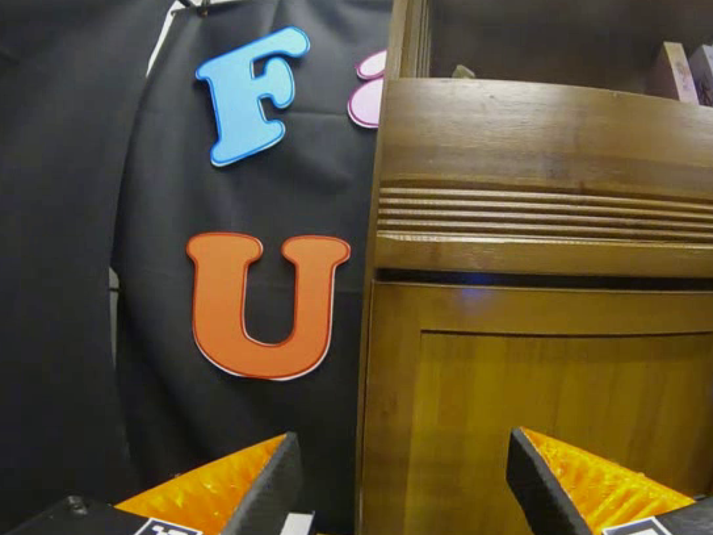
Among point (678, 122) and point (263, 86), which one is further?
point (263, 86)

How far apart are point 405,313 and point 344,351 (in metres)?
0.479

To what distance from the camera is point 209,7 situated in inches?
30.53

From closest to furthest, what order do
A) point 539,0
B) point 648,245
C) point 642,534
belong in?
point 642,534
point 648,245
point 539,0

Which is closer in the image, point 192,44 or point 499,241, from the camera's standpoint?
point 499,241

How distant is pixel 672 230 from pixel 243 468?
269 millimetres

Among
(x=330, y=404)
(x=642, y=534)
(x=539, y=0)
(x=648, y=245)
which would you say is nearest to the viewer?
(x=642, y=534)

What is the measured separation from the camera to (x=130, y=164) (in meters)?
0.713

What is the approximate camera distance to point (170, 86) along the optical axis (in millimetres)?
738

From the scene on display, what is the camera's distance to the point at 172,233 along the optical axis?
0.723 m

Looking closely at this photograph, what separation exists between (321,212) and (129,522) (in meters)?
0.667

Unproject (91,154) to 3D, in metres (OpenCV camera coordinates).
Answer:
(-0.488, -0.220, 0.624)

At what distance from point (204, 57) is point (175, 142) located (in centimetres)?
23.7

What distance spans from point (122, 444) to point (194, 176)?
626mm

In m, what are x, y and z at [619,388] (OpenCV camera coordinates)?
(0.161, 0.089, 0.215)

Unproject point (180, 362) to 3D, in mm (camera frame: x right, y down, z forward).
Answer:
(-330, 198, 715)

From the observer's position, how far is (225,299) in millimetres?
719

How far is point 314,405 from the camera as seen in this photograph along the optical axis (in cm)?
69.8

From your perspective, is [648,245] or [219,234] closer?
[648,245]

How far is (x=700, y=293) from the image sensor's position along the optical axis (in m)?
0.202

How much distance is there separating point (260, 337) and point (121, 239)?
34.1 cm

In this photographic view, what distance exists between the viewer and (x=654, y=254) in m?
0.206

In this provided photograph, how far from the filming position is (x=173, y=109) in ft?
2.423
